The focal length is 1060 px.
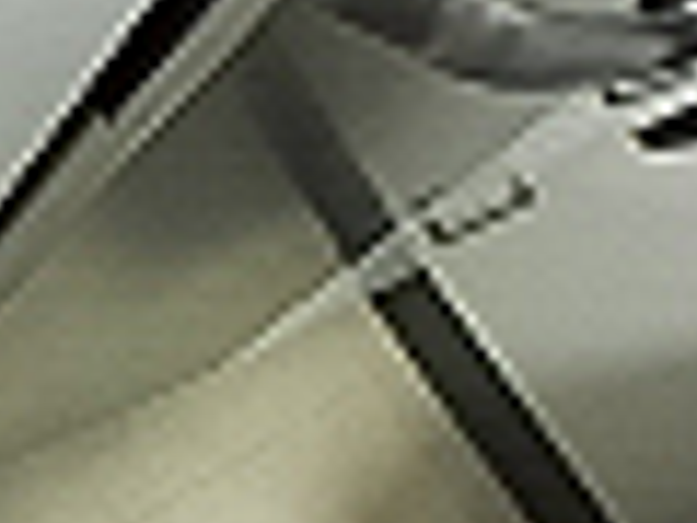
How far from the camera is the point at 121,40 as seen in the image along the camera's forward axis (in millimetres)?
331

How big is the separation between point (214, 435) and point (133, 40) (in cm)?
98.4

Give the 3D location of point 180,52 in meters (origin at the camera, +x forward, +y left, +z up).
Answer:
(0.334, 0.054, 0.067)

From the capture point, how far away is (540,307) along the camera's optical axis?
5.004 ft

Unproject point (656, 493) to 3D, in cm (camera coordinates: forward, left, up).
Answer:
(151.0, -41.4, -32.0)

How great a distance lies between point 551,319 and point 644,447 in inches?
8.34

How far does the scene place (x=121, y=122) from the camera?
1.175ft

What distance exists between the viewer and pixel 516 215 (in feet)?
4.936

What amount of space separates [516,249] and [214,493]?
56.4 centimetres

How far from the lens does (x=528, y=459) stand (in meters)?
1.582

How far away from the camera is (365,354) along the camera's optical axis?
5.177ft

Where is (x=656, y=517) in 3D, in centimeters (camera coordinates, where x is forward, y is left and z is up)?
(151.7, -41.7, -35.4)

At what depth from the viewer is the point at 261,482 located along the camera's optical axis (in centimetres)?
129.0

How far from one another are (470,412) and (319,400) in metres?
0.273

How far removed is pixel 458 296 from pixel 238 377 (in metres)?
0.384

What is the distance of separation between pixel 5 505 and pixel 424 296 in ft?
2.476

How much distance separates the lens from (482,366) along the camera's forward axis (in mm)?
1580

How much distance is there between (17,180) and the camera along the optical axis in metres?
0.389
